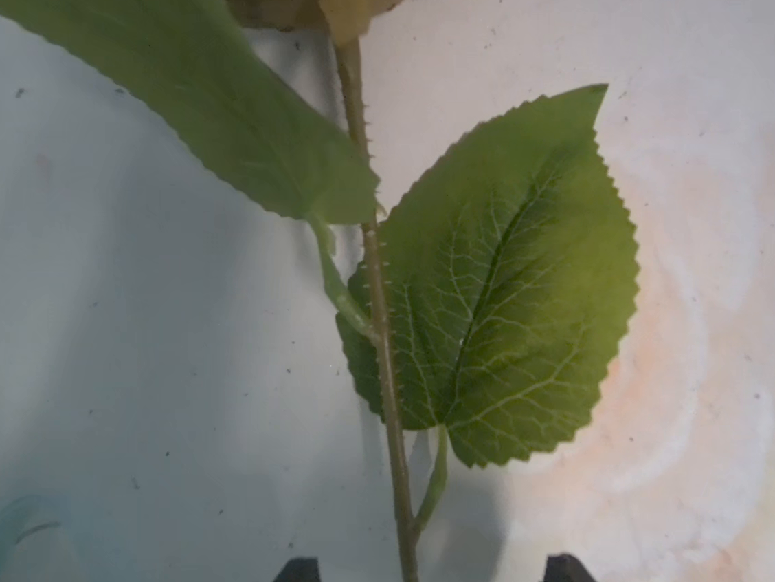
finger alignment to the stem @ x=442, y=447	3 millimeters right and 3 millimeters up
the stem @ x=442, y=447 along-axis distance ahead of gripper	28 millimeters
